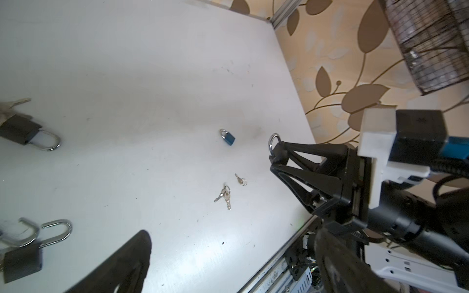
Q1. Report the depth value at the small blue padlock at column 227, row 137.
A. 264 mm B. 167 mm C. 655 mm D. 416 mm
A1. D. 416 mm

